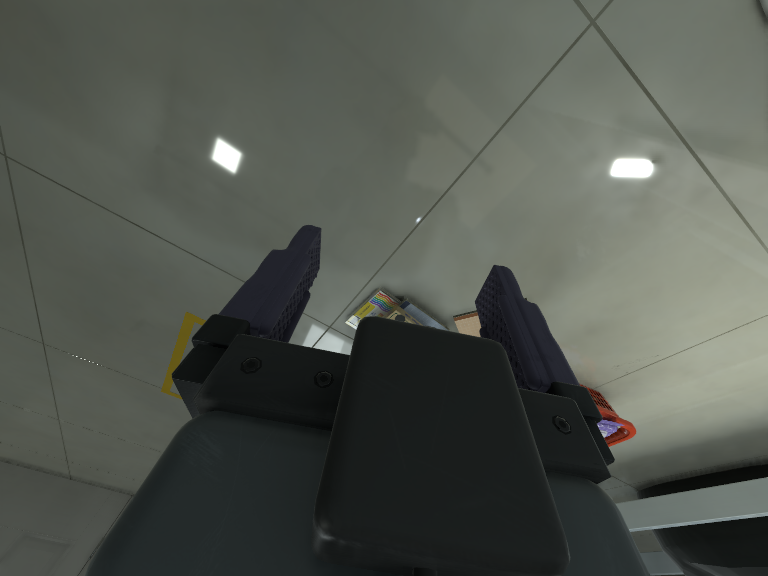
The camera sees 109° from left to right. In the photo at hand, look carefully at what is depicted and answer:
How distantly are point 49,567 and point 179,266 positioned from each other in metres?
2.15

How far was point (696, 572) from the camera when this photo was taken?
804 millimetres

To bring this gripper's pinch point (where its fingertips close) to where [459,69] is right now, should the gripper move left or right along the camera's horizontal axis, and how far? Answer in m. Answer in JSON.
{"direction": "right", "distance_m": 0.078}

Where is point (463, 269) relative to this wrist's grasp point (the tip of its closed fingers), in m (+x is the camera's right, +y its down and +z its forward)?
(0.131, -0.021, 0.335)

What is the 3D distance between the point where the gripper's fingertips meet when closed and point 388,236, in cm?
31.8

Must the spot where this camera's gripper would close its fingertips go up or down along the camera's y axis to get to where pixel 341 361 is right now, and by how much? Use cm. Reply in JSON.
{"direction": "down", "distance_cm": 3.1}

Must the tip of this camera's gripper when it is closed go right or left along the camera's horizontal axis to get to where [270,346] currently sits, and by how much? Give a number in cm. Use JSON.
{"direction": "left", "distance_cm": 4.1}

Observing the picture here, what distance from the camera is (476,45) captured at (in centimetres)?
31.1

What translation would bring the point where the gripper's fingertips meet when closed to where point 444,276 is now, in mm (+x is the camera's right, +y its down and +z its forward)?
(100, -9, 347)

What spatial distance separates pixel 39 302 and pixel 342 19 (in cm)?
92.1

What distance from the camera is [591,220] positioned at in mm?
418

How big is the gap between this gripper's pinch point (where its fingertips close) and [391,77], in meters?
0.30

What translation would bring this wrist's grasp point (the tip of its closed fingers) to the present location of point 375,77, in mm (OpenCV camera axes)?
(-21, -246, 179)

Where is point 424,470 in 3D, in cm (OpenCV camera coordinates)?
(0.5, 2.4, 3.6)

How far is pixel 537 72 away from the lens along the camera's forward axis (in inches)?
12.59

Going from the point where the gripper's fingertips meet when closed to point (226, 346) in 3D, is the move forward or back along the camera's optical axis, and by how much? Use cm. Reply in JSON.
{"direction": "back", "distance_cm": 7.8}

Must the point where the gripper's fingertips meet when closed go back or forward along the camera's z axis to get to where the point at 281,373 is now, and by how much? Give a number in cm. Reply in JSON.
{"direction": "back", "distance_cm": 9.1}

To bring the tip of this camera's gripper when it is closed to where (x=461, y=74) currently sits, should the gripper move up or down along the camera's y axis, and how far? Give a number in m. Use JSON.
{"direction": "up", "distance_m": 0.242}

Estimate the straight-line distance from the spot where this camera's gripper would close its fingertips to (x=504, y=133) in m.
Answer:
0.31

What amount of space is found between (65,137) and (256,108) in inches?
12.41
